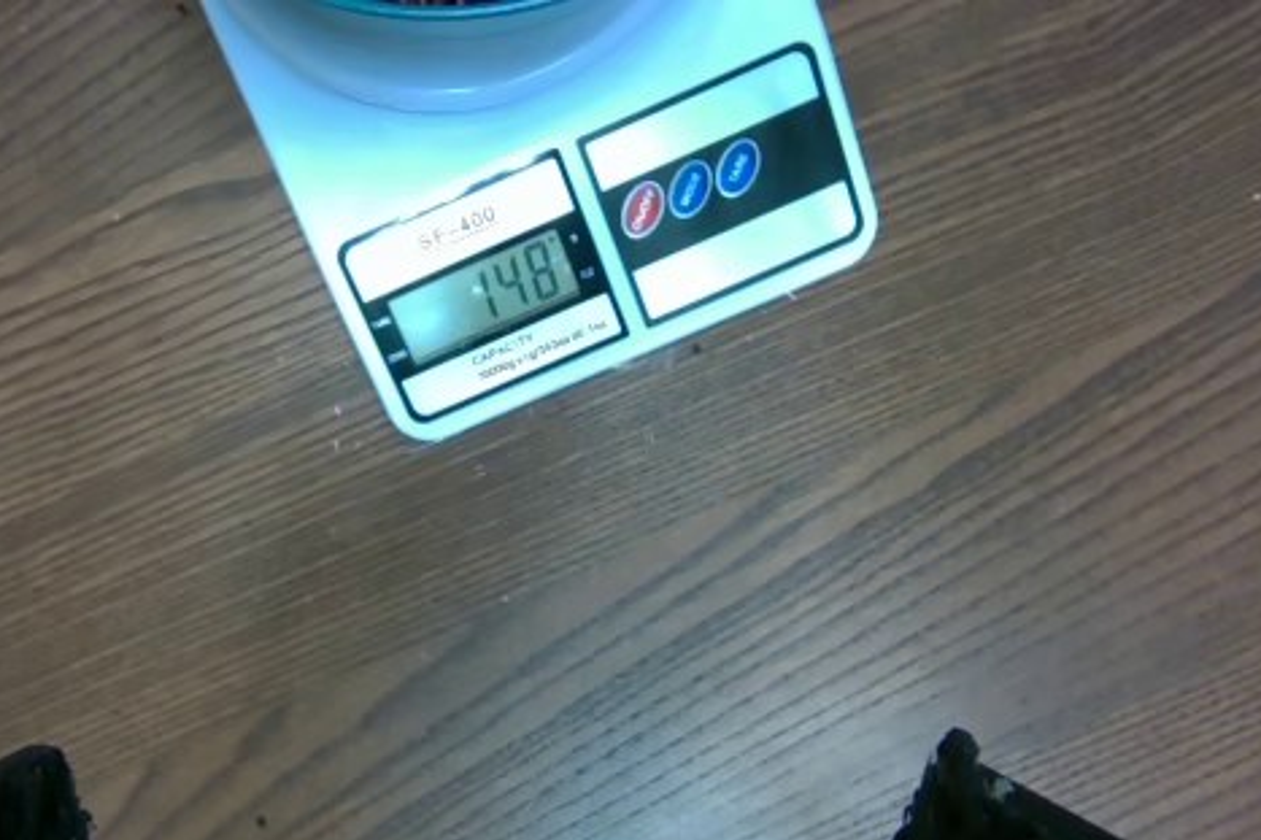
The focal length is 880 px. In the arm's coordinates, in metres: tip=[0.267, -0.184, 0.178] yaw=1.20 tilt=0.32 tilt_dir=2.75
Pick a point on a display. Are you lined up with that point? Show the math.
Display: pixel (517, 282)
Going straight down, the gripper lands at: (505, 513)
Error right in the image ≈ 0.003 m
Error up in the image ≈ 0.071 m
Image right, in the arm's axes = (cos(yaw), sin(yaw)) = (cos(1.20), sin(1.20)) = (0.362, 0.932)
Image up, in the arm's axes = (-sin(yaw), cos(yaw)) = (-0.932, 0.362)
Move = error right × image right + error up × image up = 0.003 × (0.362, 0.932) + 0.071 × (-0.932, 0.362) = (-0.065, 0.028) m
New position = tip + move = (0.267, -0.184) + (-0.065, 0.028) = (0.202, -0.156) m
Distance to move = √((-0.065)² + 0.028²) = 0.071 m
Lined up (within 0.02 m)? 0.071 ≥ 0.02, so no
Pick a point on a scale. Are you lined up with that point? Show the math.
Scale: pixel (571, 166)
Going straight down, the gripper lands at: (505, 513)
Error right in the image ≈ 0.017 m
Error up in the image ≈ 0.102 m
Image right, in the arm's axes = (cos(yaw), sin(yaw)) = (cos(1.20), sin(1.20)) = (0.362, 0.932)
Image up, in the arm's axes = (-sin(yaw), cos(yaw)) = (-0.932, 0.362)
Move = error right × image right + error up × image up = 0.017 × (0.362, 0.932) + 0.102 × (-0.932, 0.362) = (-0.089, 0.053) m
New position = tip + move = (0.267, -0.184) + (-0.089, 0.053) = (0.178, -0.131) m
Distance to move = √((-0.089)² + 0.053²) = 0.104 m
Lined up (within 0.02 m)? 0.104 ≥ 0.02, so no
